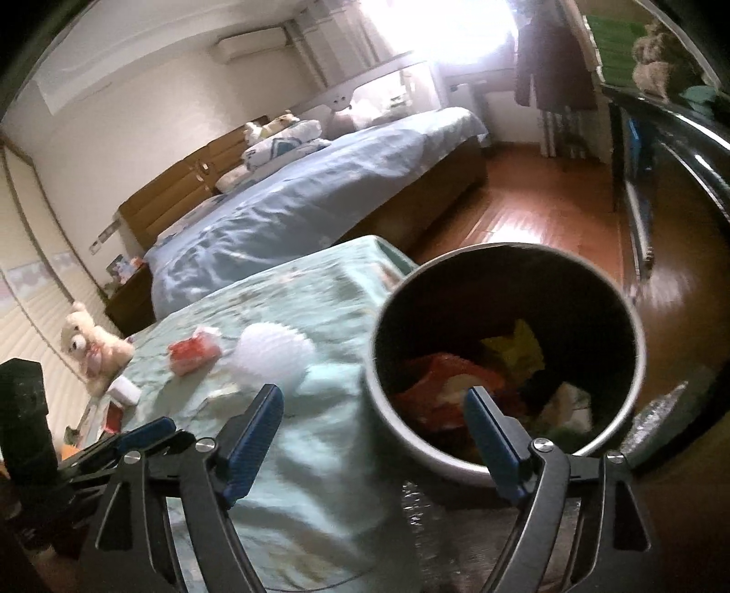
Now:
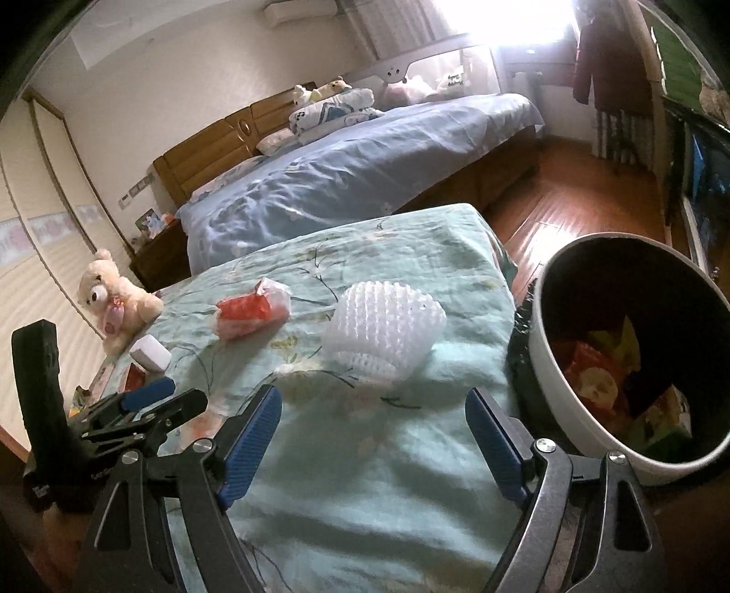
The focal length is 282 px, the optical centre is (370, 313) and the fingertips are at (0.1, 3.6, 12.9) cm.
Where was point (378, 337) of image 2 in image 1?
[258, 366]
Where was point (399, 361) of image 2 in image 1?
[277, 382]
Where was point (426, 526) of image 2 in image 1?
[291, 503]
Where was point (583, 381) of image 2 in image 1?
[449, 388]
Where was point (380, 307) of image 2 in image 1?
[257, 343]
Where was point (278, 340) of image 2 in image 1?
[214, 372]
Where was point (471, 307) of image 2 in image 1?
[344, 333]
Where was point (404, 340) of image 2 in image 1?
[275, 367]
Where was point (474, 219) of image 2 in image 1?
[367, 252]
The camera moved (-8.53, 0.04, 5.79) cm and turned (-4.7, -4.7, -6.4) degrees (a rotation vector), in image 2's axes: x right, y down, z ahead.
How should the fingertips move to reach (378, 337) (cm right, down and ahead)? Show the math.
In image 1: (258, 366)
Lens distortion: too large to triangulate
Estimated depth ≈ 16.5 cm
Right of the camera = (x − centre x) × depth / focal length = (378 − 370) × 16.5 / 282 = 0.5 cm
Down from the camera = (y − centre y) × depth / focal length = (337 − 313) × 16.5 / 282 = 1.4 cm
From the fingertips = (right, down, depth) − fingertips = (0.5, 1.4, 16.5) − (0.1, 3.6, 12.9) = (0.4, -2.2, 3.6) cm
Between the fingers? no
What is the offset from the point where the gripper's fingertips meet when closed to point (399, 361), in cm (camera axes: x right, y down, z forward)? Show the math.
In image 1: (277, 382)
Lens distortion: too large to triangulate
Estimated depth ≈ 16.4 cm
Right of the camera = (x − centre x) × depth / focal length = (399 − 370) × 16.4 / 282 = 1.7 cm
Down from the camera = (y − centre y) × depth / focal length = (361 − 313) × 16.4 / 282 = 2.8 cm
From the fingertips = (right, down, depth) − fingertips = (1.7, 2.8, 16.4) − (0.1, 3.6, 12.9) = (1.6, -0.8, 3.5) cm
Between the fingers? no
